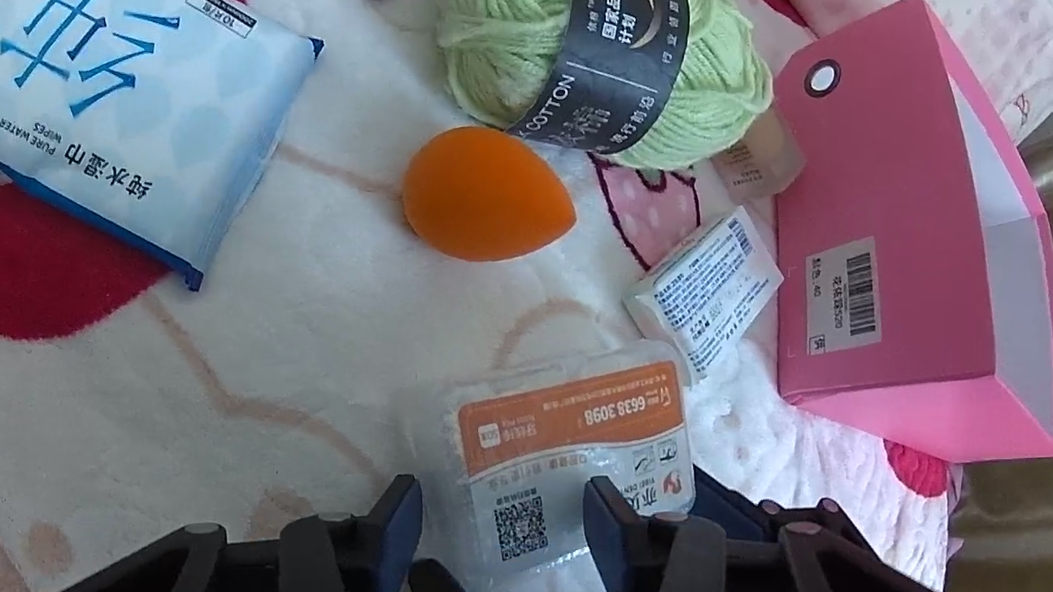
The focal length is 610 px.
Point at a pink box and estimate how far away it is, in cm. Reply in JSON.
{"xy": [915, 254], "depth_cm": 20.7}
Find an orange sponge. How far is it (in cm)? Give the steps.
Location: (488, 194)
Opposite edges: (422, 146), (539, 249)
Span in pixels = √((539 − 422)² + (249 − 146)²) = 156 px
Physical span ≈ 4.3 cm
Distance = focal length × physical span / span in pixels = 610 × 4.3 / 156 = 16.8 cm
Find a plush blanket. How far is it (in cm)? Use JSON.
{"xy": [85, 433], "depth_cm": 12.2}
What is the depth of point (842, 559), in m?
0.081
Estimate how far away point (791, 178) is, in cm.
26.0
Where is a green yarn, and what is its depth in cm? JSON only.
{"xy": [598, 34], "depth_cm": 15.6}
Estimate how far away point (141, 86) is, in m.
0.127
